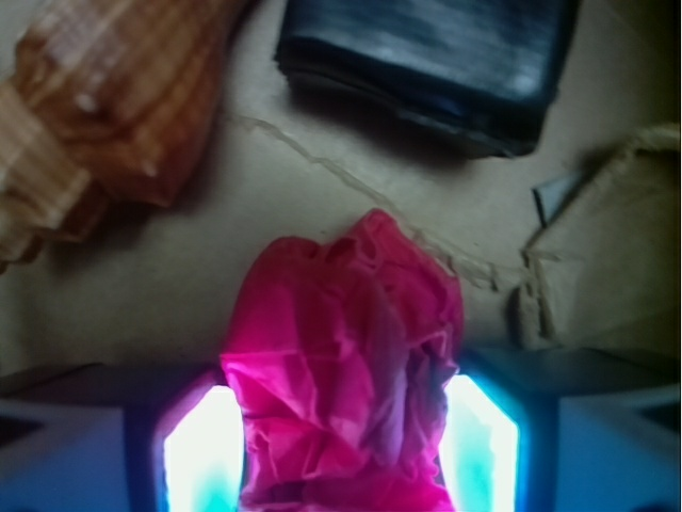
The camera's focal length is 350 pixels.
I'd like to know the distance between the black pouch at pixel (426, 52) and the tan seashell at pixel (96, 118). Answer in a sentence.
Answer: The vector from the black pouch at pixel (426, 52) to the tan seashell at pixel (96, 118) has a length of 42 mm.
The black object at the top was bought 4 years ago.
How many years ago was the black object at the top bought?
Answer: It was bought 4 years ago.
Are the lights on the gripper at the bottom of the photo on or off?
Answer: They are on and glowing brightly.
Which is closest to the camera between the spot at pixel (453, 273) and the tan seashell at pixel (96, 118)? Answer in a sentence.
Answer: Depth-wise, of the spot at pixel (453, 273) and the tan seashell at pixel (96, 118), the nearer is the tan seashell at pixel (96, 118).
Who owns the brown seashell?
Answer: I can't tell from the photo who owns the seashell.
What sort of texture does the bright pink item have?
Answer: It has a wrinkled, creased texture.
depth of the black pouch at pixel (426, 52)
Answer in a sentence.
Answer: The image puts the black pouch at pixel (426, 52) at a depth of 46 mm.
